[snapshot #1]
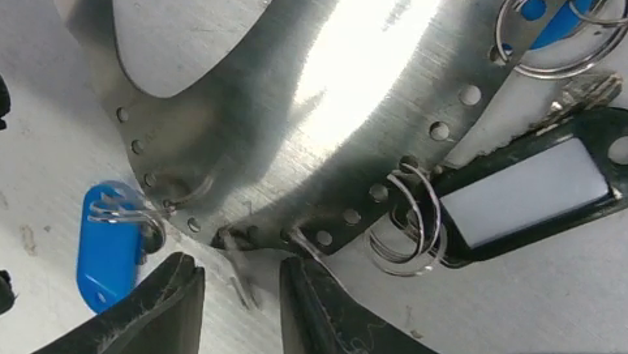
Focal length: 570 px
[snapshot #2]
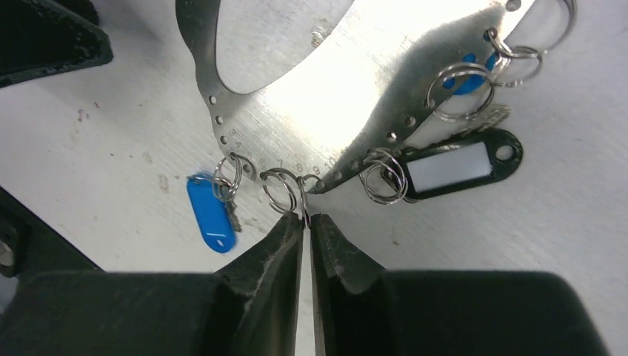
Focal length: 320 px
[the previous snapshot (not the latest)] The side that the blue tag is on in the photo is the left.
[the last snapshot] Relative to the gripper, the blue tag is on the left.
